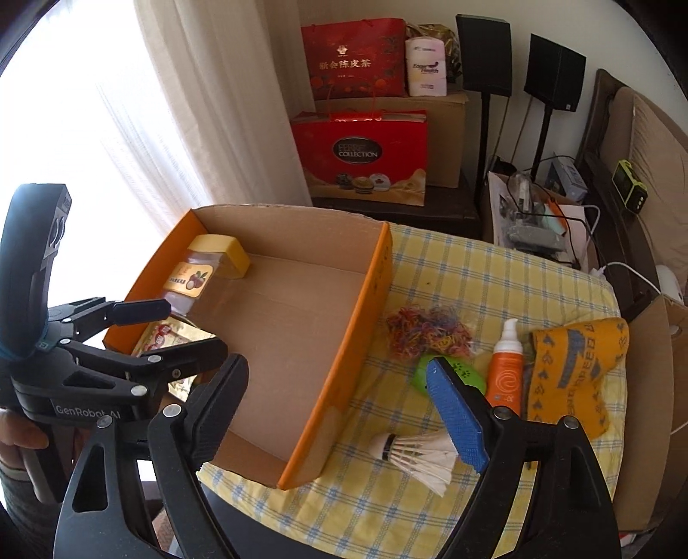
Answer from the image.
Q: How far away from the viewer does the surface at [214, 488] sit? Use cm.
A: 20.0
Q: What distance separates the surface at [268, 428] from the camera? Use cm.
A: 23.7
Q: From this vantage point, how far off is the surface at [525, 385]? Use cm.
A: 19.7
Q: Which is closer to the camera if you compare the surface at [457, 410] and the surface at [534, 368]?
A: surface at [457, 410]
